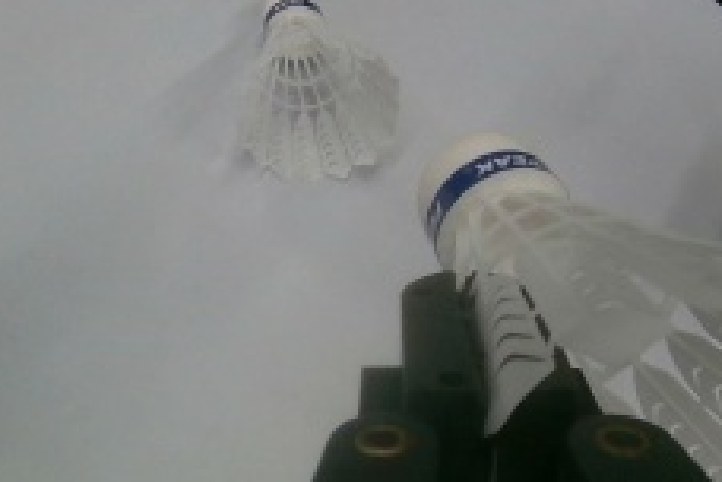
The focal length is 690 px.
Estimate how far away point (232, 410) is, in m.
0.233
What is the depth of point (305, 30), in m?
0.262
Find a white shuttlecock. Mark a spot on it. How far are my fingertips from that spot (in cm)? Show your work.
Where the fingertips would meet: pixel (454, 334), depth: about 11.4 cm
White shuttlecock: pixel (318, 118), depth: about 29.0 cm
Ahead = object depth - fingertip depth = 29.0 - 11.4 = 17.6 cm
Right of the fingertips: about -4.3 cm
Down from the fingertips: about -7.9 cm
Straight-line distance = sqrt(ahead^2 + right^2 + down^2) = sqrt(17.6^2 + (-4.3)^2 + (-7.9)^2) = 19.8 cm
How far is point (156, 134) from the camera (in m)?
0.261
